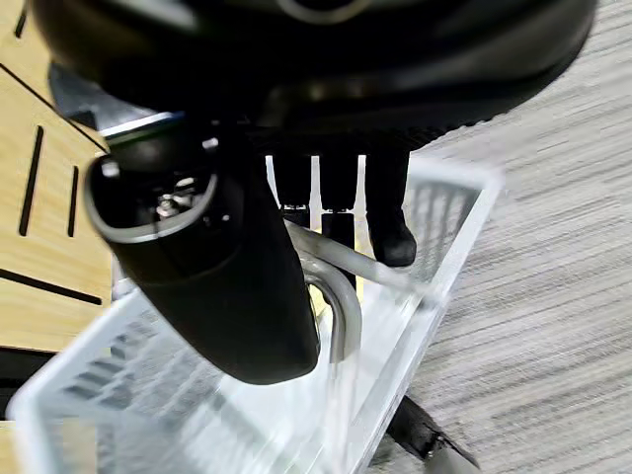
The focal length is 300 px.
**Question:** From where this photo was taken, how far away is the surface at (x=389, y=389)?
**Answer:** Roughly 19.6 cm.

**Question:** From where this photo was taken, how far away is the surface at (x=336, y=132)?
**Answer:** Roughly 6.4 cm.

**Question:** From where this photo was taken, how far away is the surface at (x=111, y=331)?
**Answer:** Roughly 26.1 cm.

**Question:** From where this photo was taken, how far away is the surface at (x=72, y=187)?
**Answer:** Roughly 71.0 cm.

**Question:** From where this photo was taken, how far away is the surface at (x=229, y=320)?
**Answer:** Roughly 7.1 cm.

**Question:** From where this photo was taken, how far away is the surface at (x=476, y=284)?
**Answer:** Roughly 60.0 cm.

